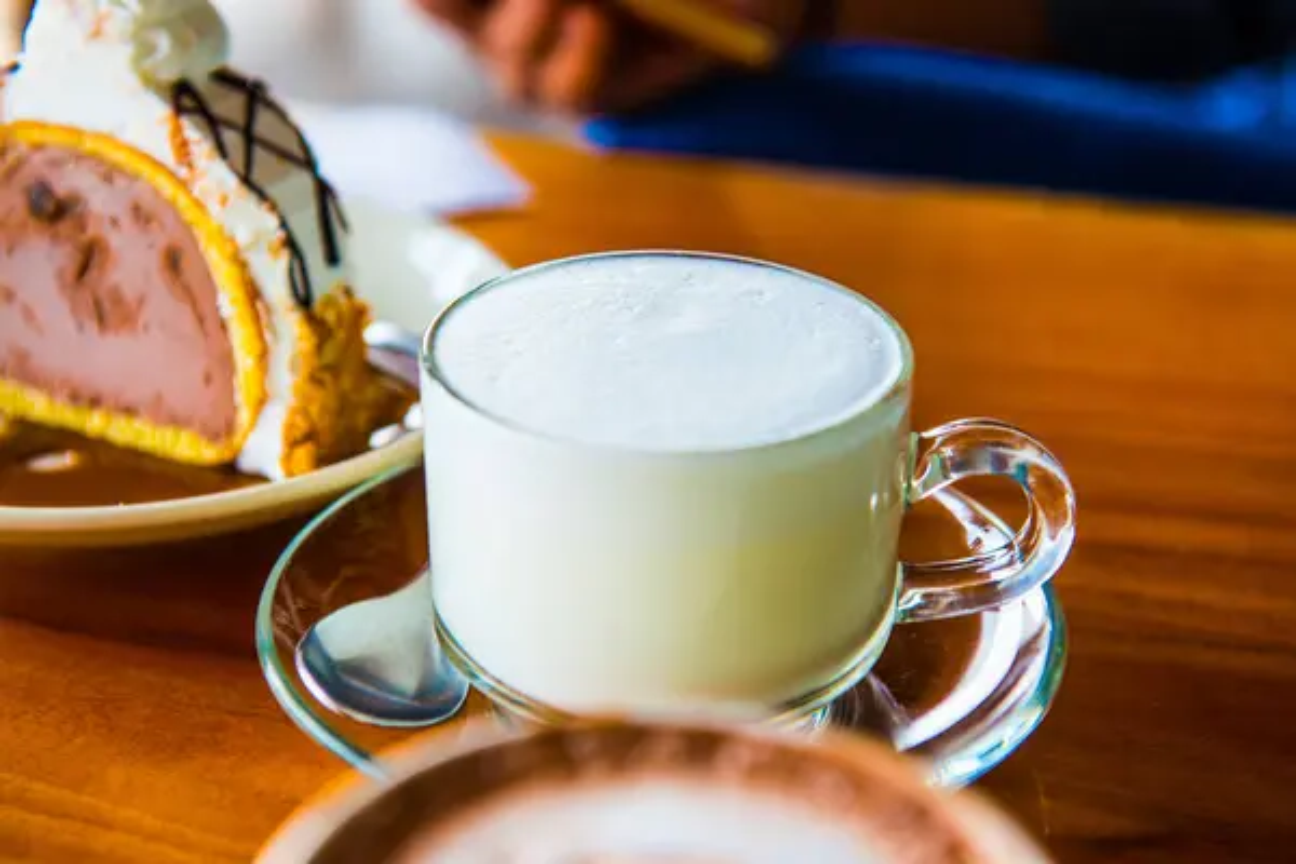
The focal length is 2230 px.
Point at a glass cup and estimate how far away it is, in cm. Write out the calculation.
Position in the image: (707, 545)
Edges: (435, 558), (1070, 525)
Size in pixels = sqrt((1070 - 435)^2 + (558 - 525)^2) = 636 px
Real size ≈ 10.5 cm
Distance from the camera = focal length * real size / size in pixels = 2230 * 10.5 / 636 = 36.8 cm
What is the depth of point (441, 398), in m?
0.37
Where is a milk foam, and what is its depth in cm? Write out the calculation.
Position in the image: (668, 351)
Edges: (435, 351), (901, 355)
Size in pixels = sqrt((901 - 435)^2 + (355 - 351)^2) = 466 px
Real size ≈ 7.8 cm
Distance from the camera = focal length * real size / size in pixels = 2230 * 7.8 / 466 = 37.3 cm
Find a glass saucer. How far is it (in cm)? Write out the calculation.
Position in the image: (899, 700)
Edges: (264, 590), (1061, 675)
Size in pixels = sqrt((1061 - 264)^2 + (675 - 590)^2) = 802 px
Real size ≈ 14.5 cm
Distance from the camera = focal length * real size / size in pixels = 2230 * 14.5 / 802 = 40.3 cm
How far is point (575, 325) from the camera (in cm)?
38.1
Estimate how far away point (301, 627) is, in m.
0.41
